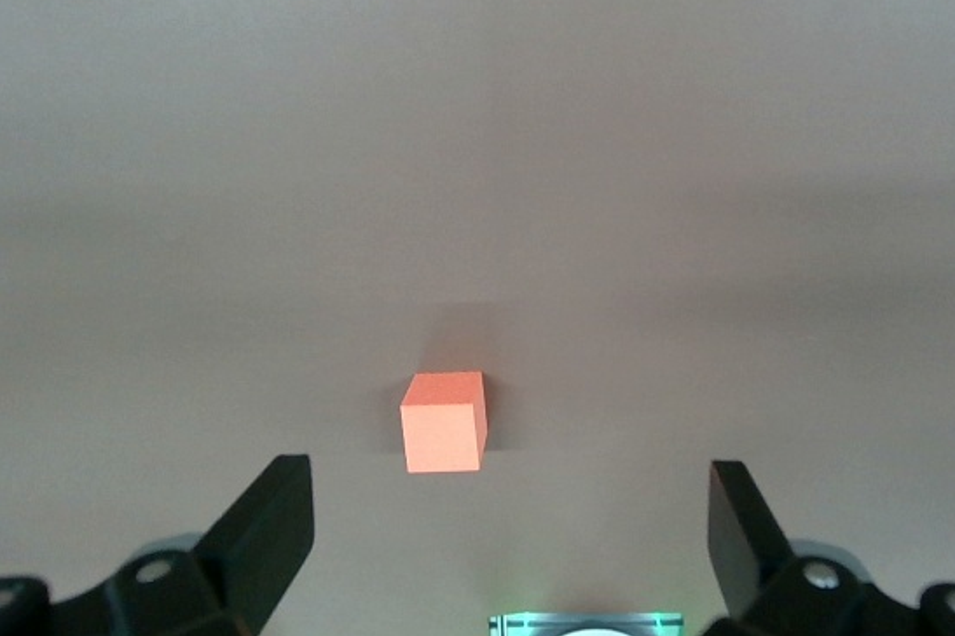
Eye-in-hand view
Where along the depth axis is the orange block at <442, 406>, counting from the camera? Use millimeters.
I'd say 553 mm.
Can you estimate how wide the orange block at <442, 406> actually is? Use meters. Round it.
roughly 0.07 m
